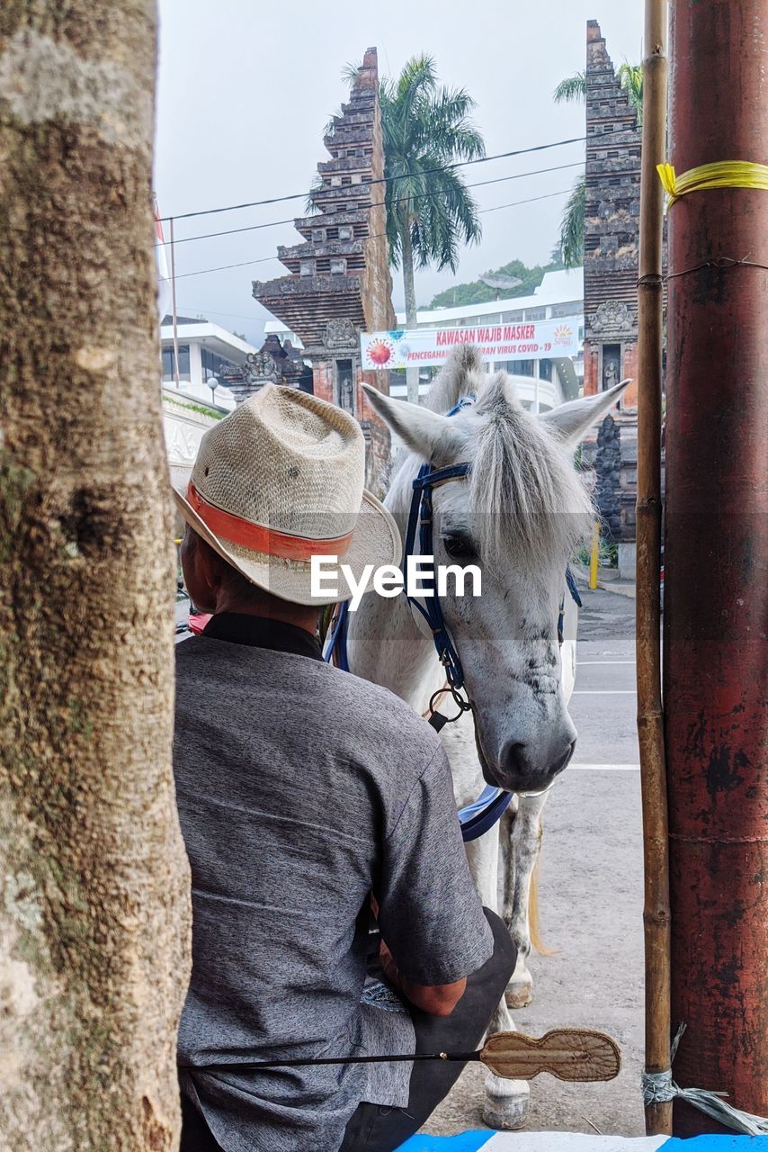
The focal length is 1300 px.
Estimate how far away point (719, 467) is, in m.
2.136
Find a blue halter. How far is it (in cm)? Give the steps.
Pixel: (438, 628)
Edge pixels: (448, 414), (468, 839)
Size in the image = sqrt((468 - 448)^2 + (839 - 414)^2) = 425 px
Physical size: about 81.8 cm
Depth = focal length * physical size / size in the image = 1300 * 81.8 / 425 = 250.2 cm
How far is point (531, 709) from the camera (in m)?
2.278
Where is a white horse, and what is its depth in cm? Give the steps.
Pixel: (492, 625)
Edge pixels: (468, 348), (509, 1126)
Size in the image = sqrt((509 - 468)^2 + (1126 - 348)^2) = 779 px
Physical size: about 142.3 cm
Depth = focal length * physical size / size in the image = 1300 * 142.3 / 779 = 237.5 cm
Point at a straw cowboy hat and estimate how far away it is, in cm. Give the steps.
Pixel: (287, 494)
Edge pixels: (225, 418), (358, 580)
Size in the image = sqrt((358 - 225)^2 + (580 - 418)^2) = 210 px
Physical size: about 31.1 cm
Depth = focal length * physical size / size in the image = 1300 * 31.1 / 210 = 192.5 cm
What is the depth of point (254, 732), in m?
1.810
